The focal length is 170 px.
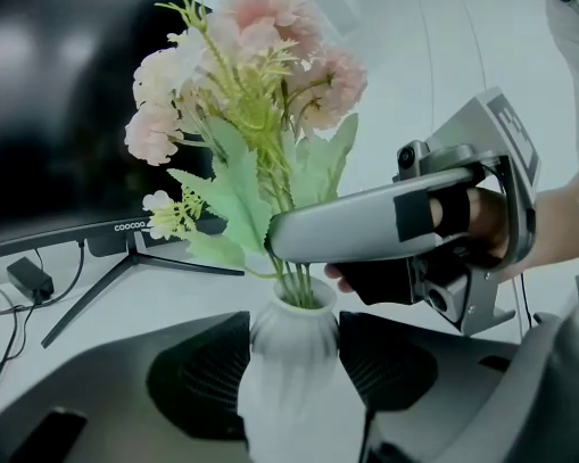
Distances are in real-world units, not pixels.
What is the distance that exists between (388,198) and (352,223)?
0.057ft

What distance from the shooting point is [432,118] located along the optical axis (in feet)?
2.10

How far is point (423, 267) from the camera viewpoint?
0.10m

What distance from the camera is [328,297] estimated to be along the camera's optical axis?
0.09 meters

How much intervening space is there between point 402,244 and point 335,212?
30 mm

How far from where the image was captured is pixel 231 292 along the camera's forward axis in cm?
26.3

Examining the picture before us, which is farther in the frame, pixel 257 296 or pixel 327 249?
pixel 257 296

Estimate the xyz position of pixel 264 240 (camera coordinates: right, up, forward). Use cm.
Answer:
(-1.3, -0.5, 8.5)

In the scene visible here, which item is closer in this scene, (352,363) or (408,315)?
(352,363)

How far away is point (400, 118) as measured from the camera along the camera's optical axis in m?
0.74

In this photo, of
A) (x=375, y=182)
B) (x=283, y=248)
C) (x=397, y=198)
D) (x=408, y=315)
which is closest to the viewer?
(x=397, y=198)

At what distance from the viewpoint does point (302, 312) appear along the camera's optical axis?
3.04 inches

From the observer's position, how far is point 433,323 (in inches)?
8.75

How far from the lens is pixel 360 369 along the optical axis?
0.225 ft

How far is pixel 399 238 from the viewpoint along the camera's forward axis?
0.06 meters

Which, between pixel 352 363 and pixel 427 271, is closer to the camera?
pixel 352 363

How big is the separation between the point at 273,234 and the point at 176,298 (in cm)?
23.6

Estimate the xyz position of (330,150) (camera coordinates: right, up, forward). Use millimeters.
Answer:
(23, 46, 91)

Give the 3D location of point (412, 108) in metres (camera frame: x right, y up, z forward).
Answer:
(0.665, 0.676, 0.691)

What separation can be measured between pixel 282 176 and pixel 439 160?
96mm

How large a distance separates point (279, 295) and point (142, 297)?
0.25 meters

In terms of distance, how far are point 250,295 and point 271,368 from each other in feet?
0.65

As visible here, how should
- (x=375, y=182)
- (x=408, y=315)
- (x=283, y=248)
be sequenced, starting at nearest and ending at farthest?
(x=283, y=248)
(x=408, y=315)
(x=375, y=182)
